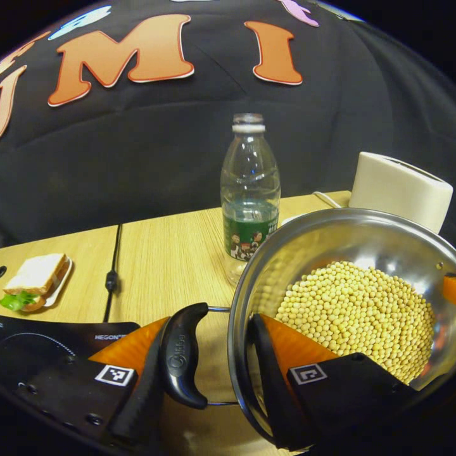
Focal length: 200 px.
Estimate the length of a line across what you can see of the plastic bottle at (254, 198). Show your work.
Physical span ≈ 5.4 cm
Edge pixels: (221, 198), (278, 198)
Apparent span = 278 − 221 = 57 px
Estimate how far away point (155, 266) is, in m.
0.297
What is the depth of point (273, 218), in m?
0.183
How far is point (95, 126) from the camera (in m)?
0.320
